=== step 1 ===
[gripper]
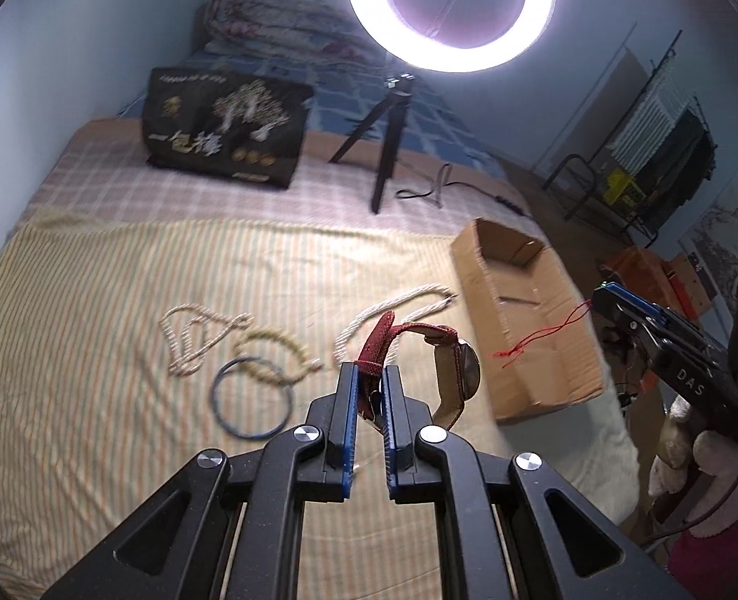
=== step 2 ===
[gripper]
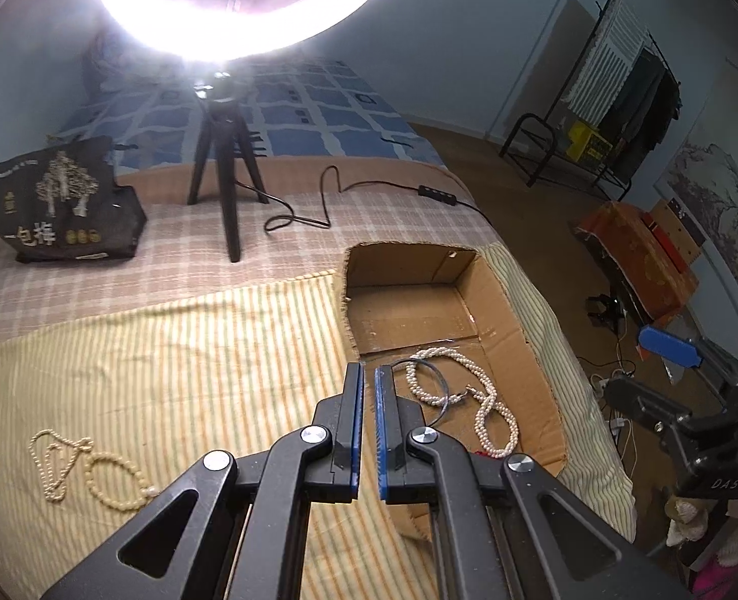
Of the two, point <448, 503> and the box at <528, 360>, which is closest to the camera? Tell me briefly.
The closer one is point <448, 503>.
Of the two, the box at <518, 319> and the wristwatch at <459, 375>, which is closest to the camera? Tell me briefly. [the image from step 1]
Going with the wristwatch.
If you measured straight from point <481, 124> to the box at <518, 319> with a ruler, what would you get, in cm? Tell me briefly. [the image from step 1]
I get 176.7 cm.
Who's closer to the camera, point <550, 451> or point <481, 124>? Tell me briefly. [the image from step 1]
Point <550, 451>, I think.
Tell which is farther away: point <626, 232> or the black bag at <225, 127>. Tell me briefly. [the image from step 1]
point <626, 232>
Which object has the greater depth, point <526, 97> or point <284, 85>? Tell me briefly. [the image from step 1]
The more distant is point <526, 97>.
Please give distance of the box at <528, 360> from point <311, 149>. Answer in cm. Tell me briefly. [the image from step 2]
Estimated: 50.3 cm.
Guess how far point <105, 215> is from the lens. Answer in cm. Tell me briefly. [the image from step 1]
Around 26.8 cm.
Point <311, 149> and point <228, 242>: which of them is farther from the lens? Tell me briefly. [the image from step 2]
Point <311, 149>, by depth.
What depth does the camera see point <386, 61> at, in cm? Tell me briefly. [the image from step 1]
It's about 88.7 cm away.
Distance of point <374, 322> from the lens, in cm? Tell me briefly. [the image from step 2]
That's 31.5 cm.
